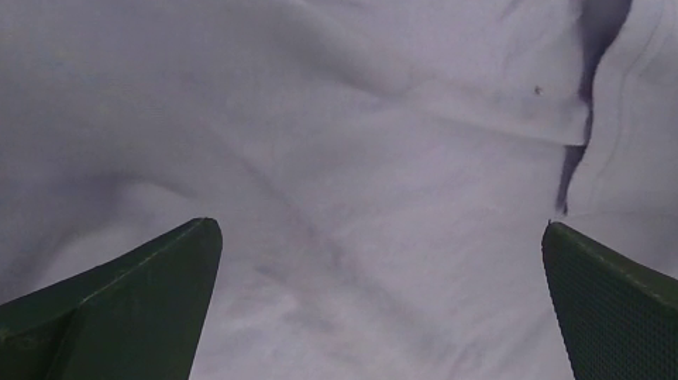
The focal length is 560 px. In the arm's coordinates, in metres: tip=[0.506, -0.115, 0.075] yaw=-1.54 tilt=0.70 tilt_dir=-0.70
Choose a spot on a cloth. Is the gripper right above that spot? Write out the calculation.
Cloth: at (367, 135)
Going straight down, the gripper lands at: (303, 168)
Error right in the image ≈ 0.024 m
Error up in the image ≈ 0.008 m
Image right, in the arm's axes = (cos(yaw), sin(yaw)) = (cos(-1.54), sin(-1.54)) = (0.031, -1.000)
Image up, in the arm's axes = (-sin(yaw), cos(yaw)) = (1.000, 0.031)
Move = error right * image right + error up * image up = 0.024 * (0.031, -1.000) + 0.008 * (1.000, 0.031) = (0.009, -0.024) m
New position = tip + move = (0.506, -0.115) + (0.009, -0.024) = (0.515, -0.139) m
Distance to move = sqrt(0.009^2 + (-0.024)^2) = 0.026 m
Lined up (within 0.02 m)? 0.026 >= 0.02, so no
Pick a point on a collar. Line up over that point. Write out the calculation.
Collar: at (619, 64)
Going straight down, the gripper lands at: (303, 168)
Error right in the image ≈ 0.126 m
Error up in the image ≈ 0.029 m
Image right, in the arm's axes = (cos(yaw), sin(yaw)) = (cos(-1.54), sin(-1.54)) = (0.031, -1.000)
Image up, in the arm's axes = (-sin(yaw), cos(yaw)) = (1.000, 0.031)
Move = error right * image right + error up * image up = 0.126 * (0.031, -1.000) + 0.029 * (1.000, 0.031) = (0.033, -0.125) m
New position = tip + move = (0.506, -0.115) + (0.033, -0.125) = (0.539, -0.240) m
Distance to move = sqrt(0.033^2 + (-0.125)^2) = 0.129 m
Lined up to begin with (within 0.02 m)? 0.129 >= 0.02, so no
